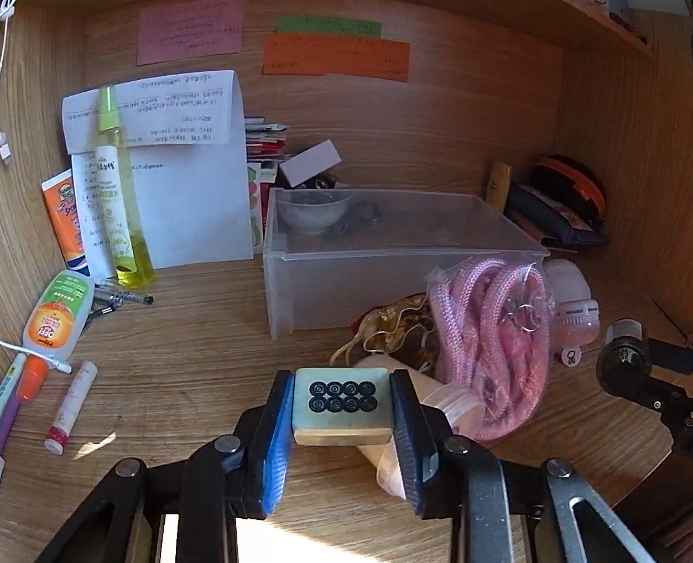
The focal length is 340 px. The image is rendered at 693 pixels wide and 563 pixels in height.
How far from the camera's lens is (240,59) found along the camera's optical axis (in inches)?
14.42

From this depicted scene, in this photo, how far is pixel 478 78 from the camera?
448 mm

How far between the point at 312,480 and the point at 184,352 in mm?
148

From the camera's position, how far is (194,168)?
315 mm

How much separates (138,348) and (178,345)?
0.038 metres

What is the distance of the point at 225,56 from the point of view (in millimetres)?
358

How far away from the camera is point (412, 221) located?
410 mm

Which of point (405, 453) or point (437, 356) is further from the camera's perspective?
point (437, 356)

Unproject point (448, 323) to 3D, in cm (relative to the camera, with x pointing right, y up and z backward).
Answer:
(5.7, -2.3, -18.1)

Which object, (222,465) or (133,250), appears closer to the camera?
(222,465)

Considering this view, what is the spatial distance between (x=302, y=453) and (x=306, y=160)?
0.331 meters

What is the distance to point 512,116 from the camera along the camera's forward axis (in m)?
0.493

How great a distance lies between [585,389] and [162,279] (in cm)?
43.5

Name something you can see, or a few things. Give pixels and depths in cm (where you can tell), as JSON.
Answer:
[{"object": "pink rope", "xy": [493, 335]}, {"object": "tabletop", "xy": [189, 358], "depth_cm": 24.5}]

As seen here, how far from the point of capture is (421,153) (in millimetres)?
501

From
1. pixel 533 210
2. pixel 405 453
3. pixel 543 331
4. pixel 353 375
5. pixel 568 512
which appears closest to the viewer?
pixel 568 512

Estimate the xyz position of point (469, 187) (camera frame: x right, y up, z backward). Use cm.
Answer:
(21.5, 16.5, -55.1)

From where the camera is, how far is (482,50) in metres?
0.420
